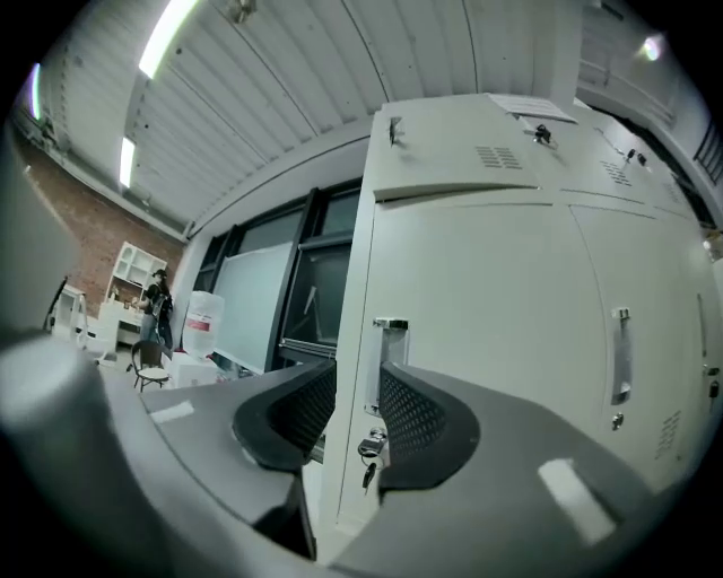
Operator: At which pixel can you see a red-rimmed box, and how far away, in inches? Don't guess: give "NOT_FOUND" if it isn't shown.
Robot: NOT_FOUND
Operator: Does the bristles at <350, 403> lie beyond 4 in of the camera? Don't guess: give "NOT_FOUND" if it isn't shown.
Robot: NOT_FOUND
